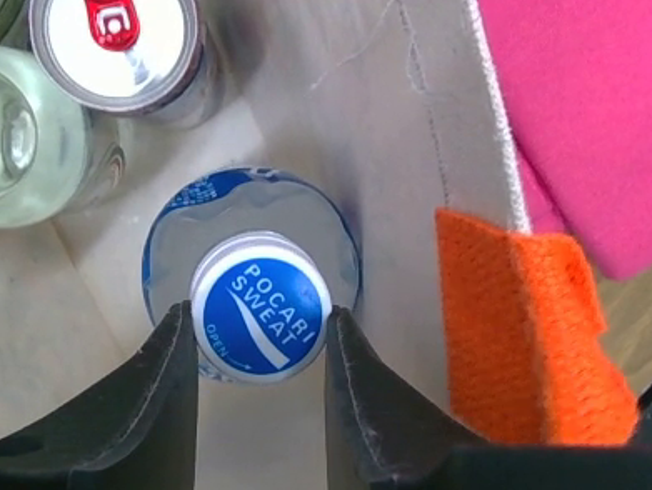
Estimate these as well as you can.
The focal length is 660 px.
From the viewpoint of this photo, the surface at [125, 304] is 33.6cm away.
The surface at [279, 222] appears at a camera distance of 17.1cm.
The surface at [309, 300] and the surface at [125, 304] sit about 22.4cm from each other.
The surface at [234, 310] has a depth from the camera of 13.5cm.
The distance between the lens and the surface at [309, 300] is 13.7cm.
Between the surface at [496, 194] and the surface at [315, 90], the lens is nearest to the surface at [496, 194].
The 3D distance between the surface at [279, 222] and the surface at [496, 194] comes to 8.3cm.
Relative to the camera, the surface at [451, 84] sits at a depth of 9.9cm.
